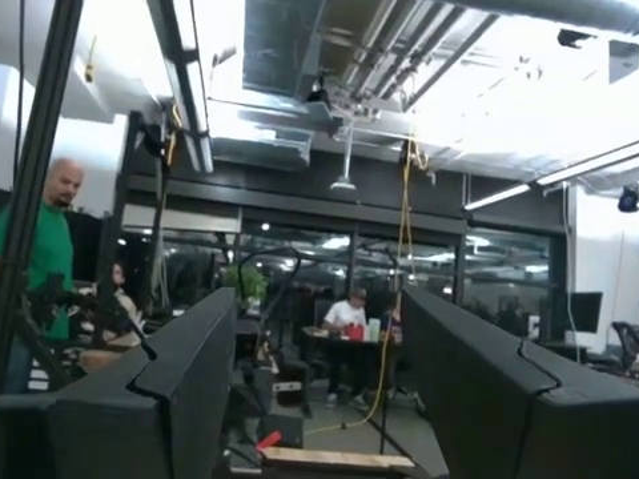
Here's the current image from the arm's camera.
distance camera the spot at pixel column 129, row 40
Approx. 3.158 meters.

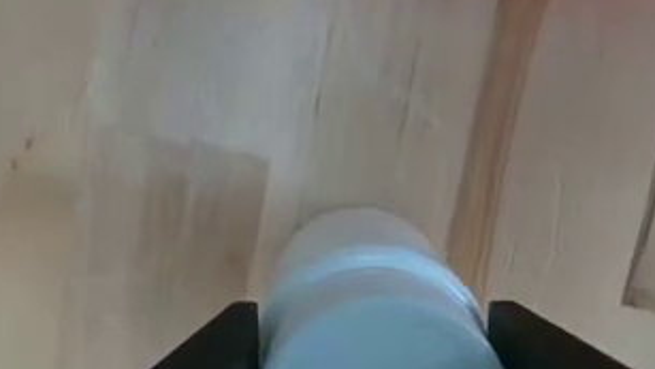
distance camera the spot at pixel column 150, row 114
Approx. 0.158 meters.

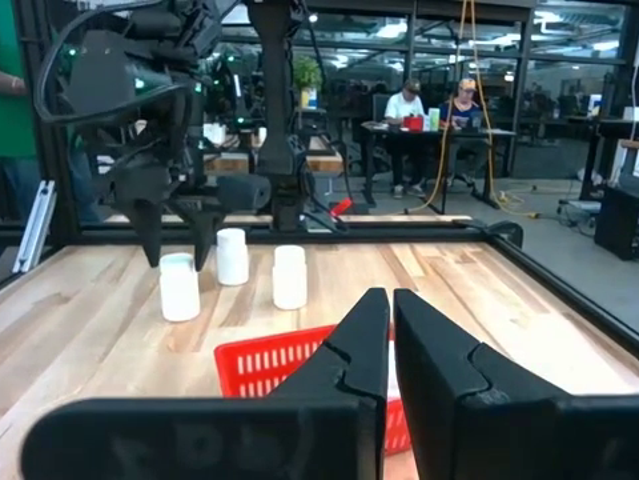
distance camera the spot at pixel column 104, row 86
Approx. 0.373 meters.

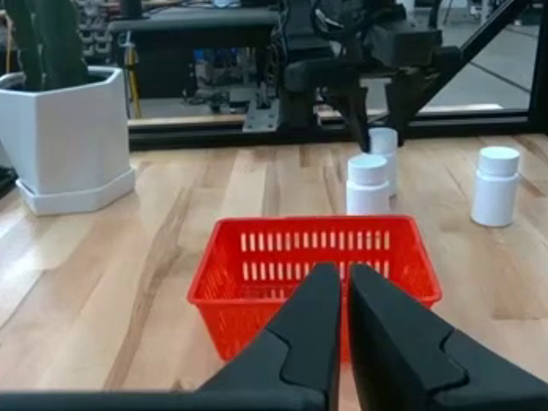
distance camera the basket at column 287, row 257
Approx. 0.402 meters.

